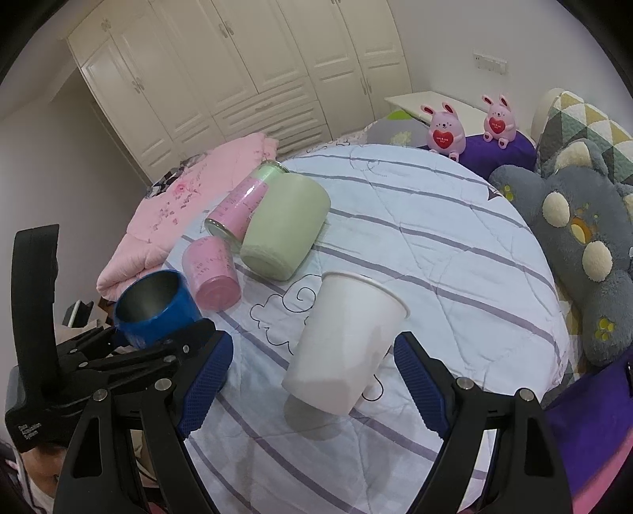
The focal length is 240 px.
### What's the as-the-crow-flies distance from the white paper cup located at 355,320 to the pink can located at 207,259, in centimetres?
17.9

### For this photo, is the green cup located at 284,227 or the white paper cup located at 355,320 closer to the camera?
white paper cup

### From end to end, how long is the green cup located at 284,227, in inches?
4.7

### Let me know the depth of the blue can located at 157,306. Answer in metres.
0.166

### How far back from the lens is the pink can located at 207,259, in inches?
9.8

